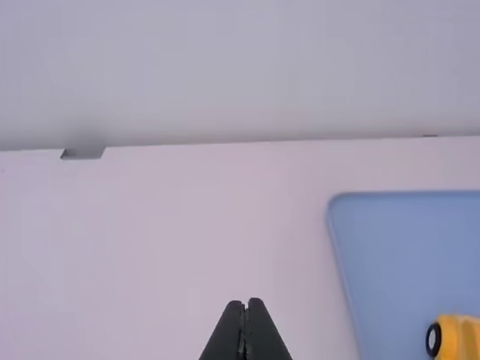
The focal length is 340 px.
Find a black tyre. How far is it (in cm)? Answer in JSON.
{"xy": [434, 337], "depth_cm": 29.9}
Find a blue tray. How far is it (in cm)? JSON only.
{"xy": [422, 255], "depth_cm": 38.5}
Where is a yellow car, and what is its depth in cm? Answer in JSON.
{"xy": [476, 355], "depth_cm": 24.9}
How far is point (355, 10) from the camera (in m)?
0.442
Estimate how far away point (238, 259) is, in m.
0.387
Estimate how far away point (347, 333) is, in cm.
32.3
